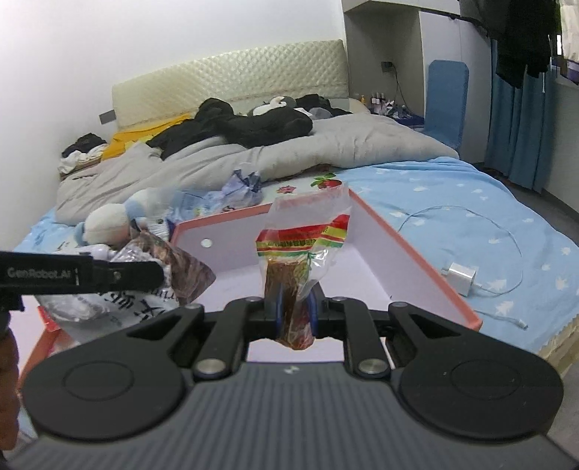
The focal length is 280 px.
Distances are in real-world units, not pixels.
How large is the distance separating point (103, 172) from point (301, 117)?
3.065 feet

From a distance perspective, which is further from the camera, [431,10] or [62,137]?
[62,137]

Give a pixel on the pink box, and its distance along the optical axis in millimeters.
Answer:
(411, 255), 302 millimeters

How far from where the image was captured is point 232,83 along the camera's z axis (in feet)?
5.790

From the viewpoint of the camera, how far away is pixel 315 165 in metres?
0.819

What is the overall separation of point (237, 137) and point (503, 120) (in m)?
2.088

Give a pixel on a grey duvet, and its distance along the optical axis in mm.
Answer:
(288, 154), 802 mm

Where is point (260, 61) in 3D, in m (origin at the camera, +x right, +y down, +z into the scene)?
(-0.214, -1.246, 1.707)

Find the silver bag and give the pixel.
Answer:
(165, 266)

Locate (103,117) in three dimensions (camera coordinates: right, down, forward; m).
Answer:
(-1.585, -0.971, 1.788)

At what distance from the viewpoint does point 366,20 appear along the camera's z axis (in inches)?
62.27

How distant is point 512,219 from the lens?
49.8 centimetres

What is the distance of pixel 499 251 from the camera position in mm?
422

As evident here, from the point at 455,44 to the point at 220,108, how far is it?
66.72 inches

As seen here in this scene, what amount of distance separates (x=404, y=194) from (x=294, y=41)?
1725 millimetres

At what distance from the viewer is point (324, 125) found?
3.446 feet

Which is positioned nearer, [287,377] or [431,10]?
[287,377]

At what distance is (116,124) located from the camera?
1.832 meters

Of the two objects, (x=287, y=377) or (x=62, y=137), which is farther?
(x=62, y=137)

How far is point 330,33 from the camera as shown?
5.554 feet
